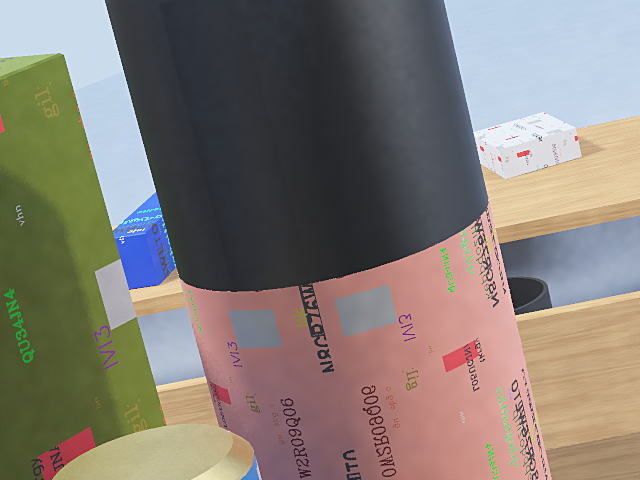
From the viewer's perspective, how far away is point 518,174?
170.3 centimetres

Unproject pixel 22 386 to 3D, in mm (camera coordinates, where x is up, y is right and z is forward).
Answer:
(-44, -90, 609)

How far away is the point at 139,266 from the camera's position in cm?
164.2

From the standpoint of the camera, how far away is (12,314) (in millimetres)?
606

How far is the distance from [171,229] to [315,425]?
65mm

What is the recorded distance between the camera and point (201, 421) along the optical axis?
4.721 ft

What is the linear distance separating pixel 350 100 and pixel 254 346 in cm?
7.1

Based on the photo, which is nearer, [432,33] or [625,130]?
[432,33]

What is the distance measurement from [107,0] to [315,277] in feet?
0.299

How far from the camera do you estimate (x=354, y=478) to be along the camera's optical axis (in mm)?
531

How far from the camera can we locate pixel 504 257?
1661 mm

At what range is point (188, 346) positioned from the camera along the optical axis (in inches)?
67.26

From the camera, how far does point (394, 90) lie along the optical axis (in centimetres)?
51.1

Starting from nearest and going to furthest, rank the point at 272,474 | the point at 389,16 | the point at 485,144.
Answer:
the point at 389,16 < the point at 272,474 < the point at 485,144

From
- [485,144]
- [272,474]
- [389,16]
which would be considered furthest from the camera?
[485,144]

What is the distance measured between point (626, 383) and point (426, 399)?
0.896 m

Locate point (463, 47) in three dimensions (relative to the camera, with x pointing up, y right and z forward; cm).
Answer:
(51.6, 38.5, 542.8)

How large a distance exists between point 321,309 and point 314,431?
34 millimetres

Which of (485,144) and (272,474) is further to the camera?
(485,144)

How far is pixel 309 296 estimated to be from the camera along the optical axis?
517 millimetres

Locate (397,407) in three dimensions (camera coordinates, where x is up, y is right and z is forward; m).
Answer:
(-0.043, 0.020, 0.525)

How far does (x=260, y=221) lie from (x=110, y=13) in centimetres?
6.9
